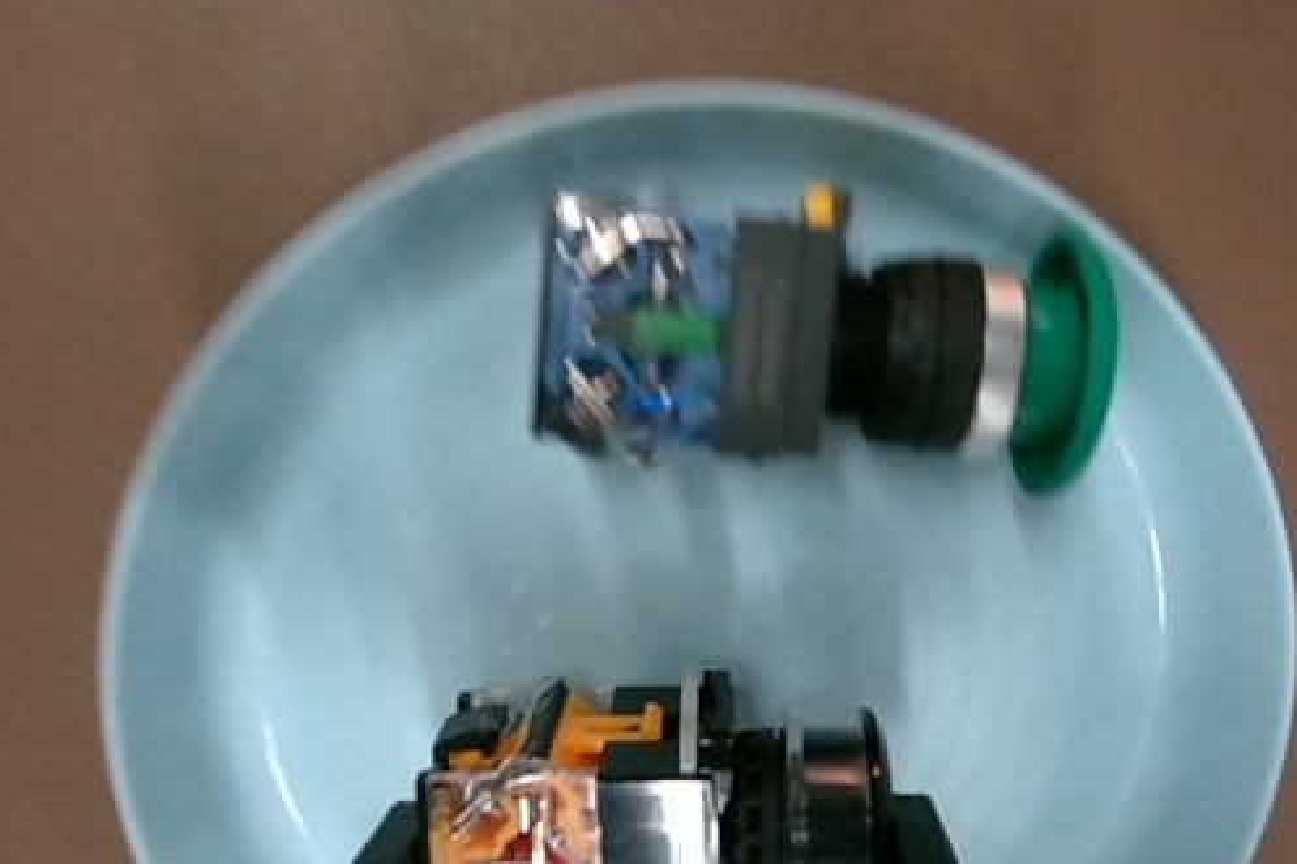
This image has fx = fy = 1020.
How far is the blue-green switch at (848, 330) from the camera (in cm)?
13.9
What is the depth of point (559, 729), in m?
0.153
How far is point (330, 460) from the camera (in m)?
0.163
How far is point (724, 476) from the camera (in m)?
0.169
